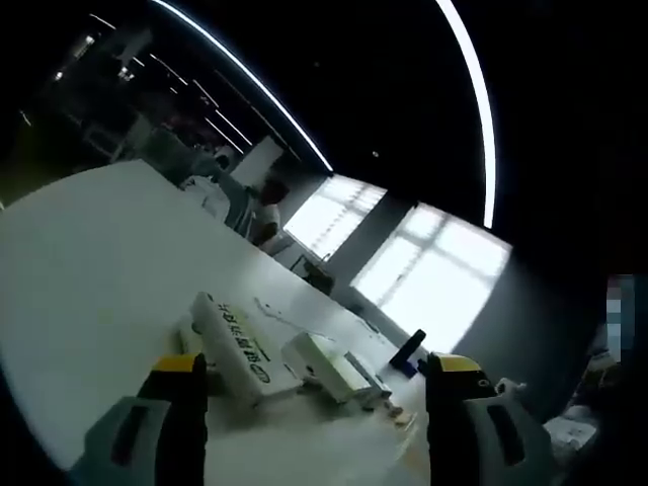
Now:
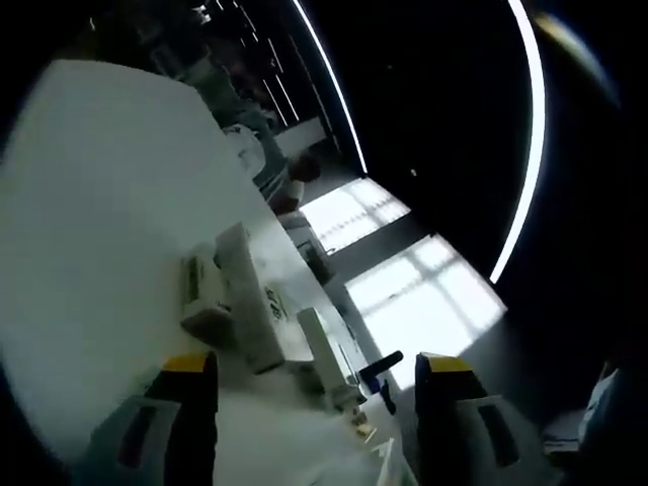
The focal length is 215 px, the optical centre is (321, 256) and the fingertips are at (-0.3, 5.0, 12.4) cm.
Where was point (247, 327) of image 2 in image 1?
[232, 375]
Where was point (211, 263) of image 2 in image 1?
[191, 331]
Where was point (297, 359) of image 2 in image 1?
[286, 389]
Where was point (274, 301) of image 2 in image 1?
[251, 347]
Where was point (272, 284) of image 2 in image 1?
[263, 320]
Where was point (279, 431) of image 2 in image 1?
[298, 449]
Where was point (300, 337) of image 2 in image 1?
[287, 372]
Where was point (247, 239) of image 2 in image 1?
[214, 304]
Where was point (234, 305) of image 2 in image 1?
[217, 361]
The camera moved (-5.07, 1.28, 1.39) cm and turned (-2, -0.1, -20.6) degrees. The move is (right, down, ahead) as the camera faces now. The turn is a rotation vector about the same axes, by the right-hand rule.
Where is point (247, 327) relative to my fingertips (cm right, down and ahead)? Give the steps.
In image 1: (232, 375)
Lens distortion: too large to triangulate
Estimated depth ≈ 13.2 cm
Right of the camera ≈ -4.9 cm
Down from the camera ≈ 4.8 cm
Offset = (right, down, depth) - fingertips = (-4.9, 4.8, 13.2) - (-0.3, 5.0, 12.4) = (-4.6, -0.2, 0.8) cm
Is that point where the fingertips would close? maybe
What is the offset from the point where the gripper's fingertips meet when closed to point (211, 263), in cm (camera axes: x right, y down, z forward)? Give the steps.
In image 1: (191, 331)
Lens distortion: too large to triangulate
Estimated depth ≈ 15.2 cm
Right of the camera ≈ -8.6 cm
Down from the camera ≈ 0.6 cm
Offset = (right, down, depth) - fingertips = (-8.6, 0.6, 15.2) - (-0.3, 5.0, 12.4) = (-8.3, -4.4, 2.8) cm
Is that point where the fingertips would close? no
